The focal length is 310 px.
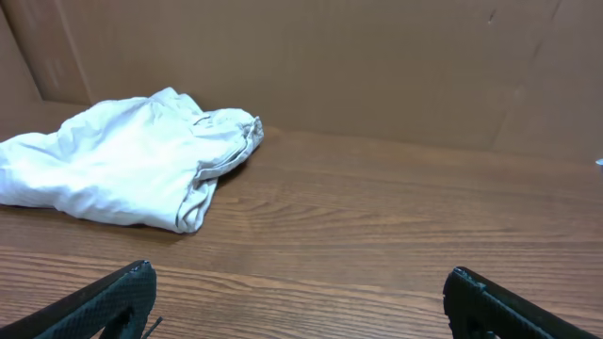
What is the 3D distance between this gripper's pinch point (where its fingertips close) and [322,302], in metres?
0.206

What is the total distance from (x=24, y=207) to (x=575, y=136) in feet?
2.967

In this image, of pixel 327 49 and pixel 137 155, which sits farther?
pixel 327 49

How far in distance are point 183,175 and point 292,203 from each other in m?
0.141

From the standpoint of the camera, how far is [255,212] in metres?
0.383

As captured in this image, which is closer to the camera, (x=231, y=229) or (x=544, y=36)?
(x=231, y=229)

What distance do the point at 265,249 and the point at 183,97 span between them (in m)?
0.363

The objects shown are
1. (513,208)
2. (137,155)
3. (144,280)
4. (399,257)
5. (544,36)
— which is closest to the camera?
(144,280)

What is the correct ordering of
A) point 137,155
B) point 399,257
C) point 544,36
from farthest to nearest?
point 544,36 > point 137,155 > point 399,257

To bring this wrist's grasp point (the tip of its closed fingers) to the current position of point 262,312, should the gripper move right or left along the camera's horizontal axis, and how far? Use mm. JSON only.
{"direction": "left", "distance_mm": 34}

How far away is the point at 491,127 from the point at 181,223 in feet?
1.936

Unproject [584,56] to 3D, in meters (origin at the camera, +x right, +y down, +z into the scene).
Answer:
(0.485, -0.197, 0.521)

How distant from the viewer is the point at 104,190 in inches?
12.23

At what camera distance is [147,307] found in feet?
0.300

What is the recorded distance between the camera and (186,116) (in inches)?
19.14

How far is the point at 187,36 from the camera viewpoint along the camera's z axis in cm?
52.9

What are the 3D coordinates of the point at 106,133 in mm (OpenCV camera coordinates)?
(-266, -50, 412)

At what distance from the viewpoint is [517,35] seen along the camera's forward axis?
506mm

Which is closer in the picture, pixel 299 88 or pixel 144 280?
pixel 144 280

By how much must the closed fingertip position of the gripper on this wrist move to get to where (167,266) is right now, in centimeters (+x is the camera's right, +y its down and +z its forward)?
(-13.1, 6.0, 20.1)

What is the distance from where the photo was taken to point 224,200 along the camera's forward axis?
0.397m

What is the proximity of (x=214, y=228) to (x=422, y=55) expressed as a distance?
0.446 meters

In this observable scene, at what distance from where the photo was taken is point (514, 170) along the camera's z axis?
0.560 meters

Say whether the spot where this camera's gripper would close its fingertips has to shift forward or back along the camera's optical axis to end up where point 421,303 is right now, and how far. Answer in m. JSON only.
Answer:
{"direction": "forward", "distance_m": 0.195}

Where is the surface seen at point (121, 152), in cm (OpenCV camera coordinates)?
(-23.3, -2.3, 39.1)

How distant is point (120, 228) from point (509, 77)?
653mm

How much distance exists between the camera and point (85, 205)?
313mm
